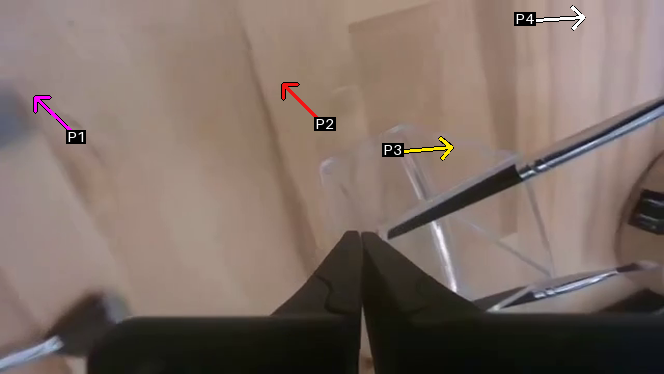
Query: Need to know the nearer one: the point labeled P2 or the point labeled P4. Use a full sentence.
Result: Between the point labeled P2 and the point labeled P4, the one more in the foreground is the point labeled P2.
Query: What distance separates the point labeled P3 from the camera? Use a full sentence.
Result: Along the camera's viewing axis, the point labeled P3 is 193 mm out.
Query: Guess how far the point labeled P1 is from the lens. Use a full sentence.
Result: Measured from the camera, the point labeled P1 is 132 mm away.
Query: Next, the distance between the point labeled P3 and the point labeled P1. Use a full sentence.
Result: The point labeled P3 and the point labeled P1 sit about 196 mm from each other.
